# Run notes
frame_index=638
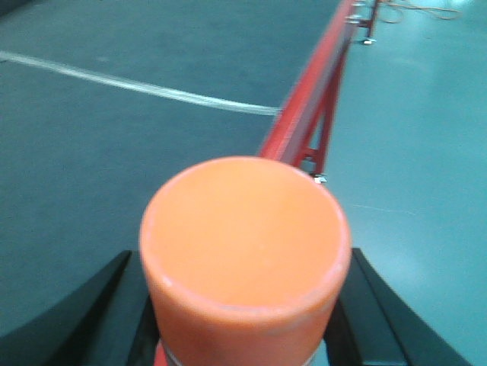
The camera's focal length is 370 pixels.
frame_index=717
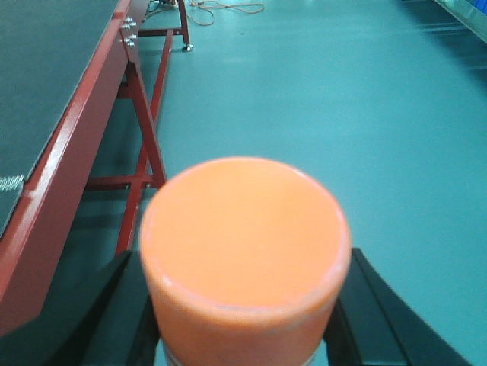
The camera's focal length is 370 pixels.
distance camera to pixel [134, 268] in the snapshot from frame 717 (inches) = 4
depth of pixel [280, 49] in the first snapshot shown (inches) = 34
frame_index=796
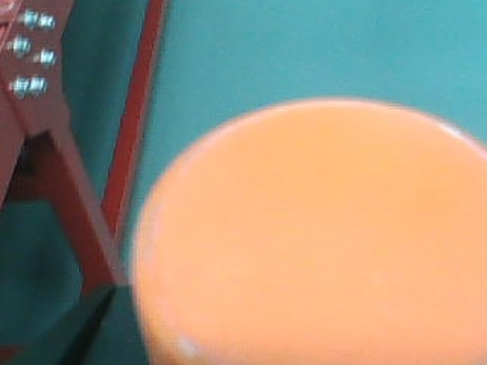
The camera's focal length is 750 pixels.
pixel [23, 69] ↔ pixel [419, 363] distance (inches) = 28
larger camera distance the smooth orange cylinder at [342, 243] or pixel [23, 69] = pixel [23, 69]
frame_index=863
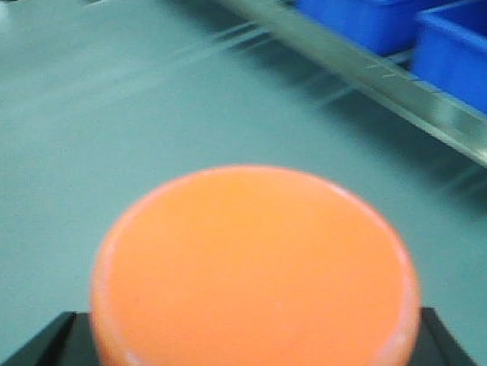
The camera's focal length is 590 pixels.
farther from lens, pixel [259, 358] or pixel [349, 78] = pixel [349, 78]
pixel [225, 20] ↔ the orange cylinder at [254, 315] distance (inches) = 94
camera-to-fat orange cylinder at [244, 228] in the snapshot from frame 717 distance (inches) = 4
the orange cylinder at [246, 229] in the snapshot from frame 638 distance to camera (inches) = 4
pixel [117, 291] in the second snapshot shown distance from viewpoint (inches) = 4
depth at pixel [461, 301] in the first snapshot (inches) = 48
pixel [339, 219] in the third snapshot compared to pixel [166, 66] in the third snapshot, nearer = pixel [339, 219] in the third snapshot
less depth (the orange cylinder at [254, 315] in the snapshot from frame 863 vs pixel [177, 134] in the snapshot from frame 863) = orange cylinder at [254, 315] in the snapshot from frame 863
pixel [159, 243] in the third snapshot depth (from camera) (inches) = 4
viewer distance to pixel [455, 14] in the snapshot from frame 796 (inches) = 73
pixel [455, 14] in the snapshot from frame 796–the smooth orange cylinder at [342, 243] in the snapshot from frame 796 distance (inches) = 74
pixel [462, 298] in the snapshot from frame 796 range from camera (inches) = 3
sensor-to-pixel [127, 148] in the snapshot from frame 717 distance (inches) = 69
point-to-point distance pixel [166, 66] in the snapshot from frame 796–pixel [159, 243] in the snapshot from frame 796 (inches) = 70
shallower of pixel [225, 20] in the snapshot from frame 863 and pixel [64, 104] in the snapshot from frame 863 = pixel [64, 104] in the snapshot from frame 863
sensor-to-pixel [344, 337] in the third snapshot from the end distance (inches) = 4
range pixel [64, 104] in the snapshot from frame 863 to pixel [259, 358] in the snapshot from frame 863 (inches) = 80
